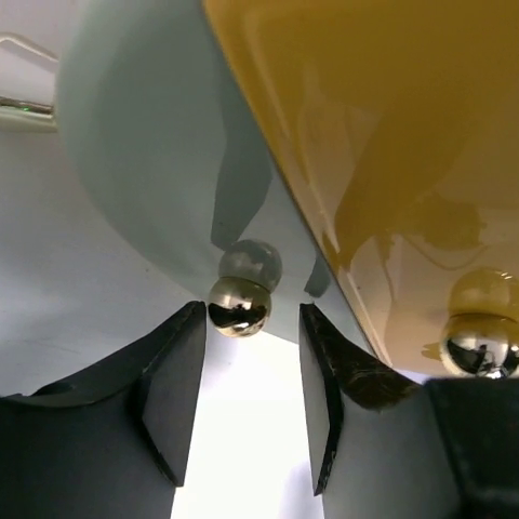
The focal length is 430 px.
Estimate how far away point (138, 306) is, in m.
0.193
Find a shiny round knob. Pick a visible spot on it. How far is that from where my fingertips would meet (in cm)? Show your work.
Where the fingertips would meet: at (251, 311), depth ≈ 14.9 cm
Shiny round knob: at (239, 305), depth ≈ 13.9 cm
Ahead = object depth − fingertip depth = 13.9 − 14.9 = -1.0 cm
Right of the fingertips ≈ -0.3 cm
Down from the fingertips ≈ -0.3 cm
Straight-line distance = √(ahead² + right² + down²) = √((-1.0)² + (-0.3)² + (-0.3)²) = 1.1 cm
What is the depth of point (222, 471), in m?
0.280
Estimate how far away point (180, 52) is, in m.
0.064
